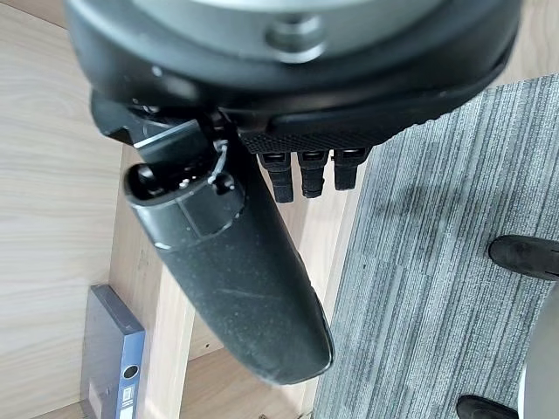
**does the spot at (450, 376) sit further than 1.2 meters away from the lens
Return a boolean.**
False

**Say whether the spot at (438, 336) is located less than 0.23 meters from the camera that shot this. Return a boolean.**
False

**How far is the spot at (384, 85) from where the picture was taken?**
I'd say 0.047 meters.

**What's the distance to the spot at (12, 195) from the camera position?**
Its depth is about 0.444 meters.

